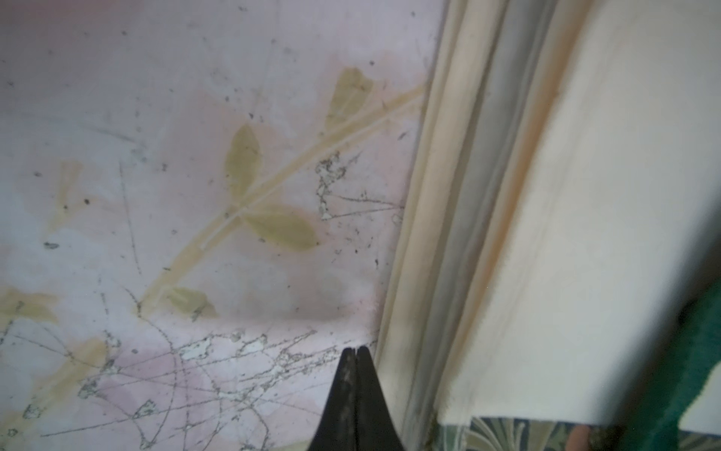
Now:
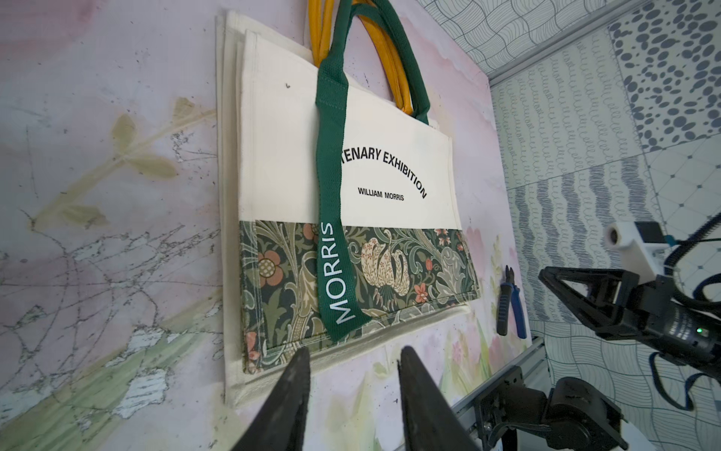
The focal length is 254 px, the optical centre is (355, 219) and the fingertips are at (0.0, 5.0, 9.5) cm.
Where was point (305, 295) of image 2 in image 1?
out of view
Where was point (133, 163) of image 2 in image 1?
[252, 222]
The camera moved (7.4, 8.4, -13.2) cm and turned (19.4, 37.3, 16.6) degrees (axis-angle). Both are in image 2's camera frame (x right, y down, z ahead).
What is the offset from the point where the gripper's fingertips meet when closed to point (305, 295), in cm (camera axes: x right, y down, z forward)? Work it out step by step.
Match in image 1: out of view, so can't triangulate
Depth ~ 20.9 cm
Right of the camera ~ -4.2 cm
Down from the camera ~ 5.9 cm
Offset = (right, down, depth) - fingertips = (-4.2, 5.9, 20.9) - (0.0, 5.0, 9.5) = (-4.2, 0.9, 11.4) cm
Between the fingers? no
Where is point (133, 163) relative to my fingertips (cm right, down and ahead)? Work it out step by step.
Match in image 1: (252, 222)
Lens distortion: small
Without the rotation = (252, 222) rotated by (-19.4, -37.3, -16.6) degrees = (-86, 464)
Parallax in y = 464 - 163 = 301 px
Pixels from centre = 464 - 219 = 245 px
Depth = (focal length * move down - pixels from centre * move ahead) / parallax = (254 * 8.4 - 245 * (-13.2)) / 301 = (2133.6 - (-3234)) / 301 = 5367.6 / 301 = 17.8 cm
Right of the camera ~ -15.6 cm
Down from the camera ~ -3.7 cm
Offset = (right, down, depth) - fingertips = (-15.6, -3.7, 17.8) - (0.0, 5.0, 9.5) = (-15.6, -8.7, 8.3) cm
Between the fingers? no
